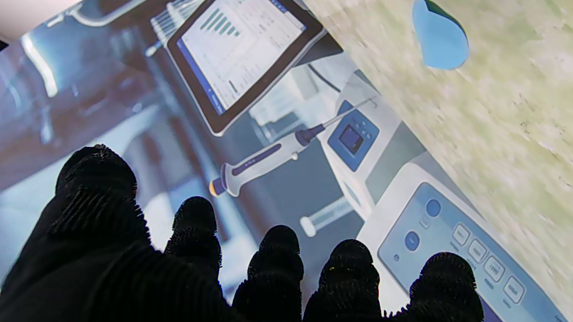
Camera distance of the surface at (184, 56)? Measure in centimetres. Tell me briefly. -> Roughly 88.1 centimetres.
dist the surface at (11, 126) to the surface at (250, 45)? Measure in centimetres. Answer in a sentence. -> That's roughly 79.4 centimetres.
what is distance of the surface at (516, 278) to the camera
Measure in centimetres. Tell me briefly. -> Looks like 56.4 centimetres.
camera to the surface at (250, 45) distance pls
Measure in centimetres. Answer in a sentence. -> I'd say 83.8 centimetres.
How far does the surface at (407, 40) lie from the point of view of this shot? Measure in centimetres. Answer in a sentence. -> I'd say 40.0 centimetres.
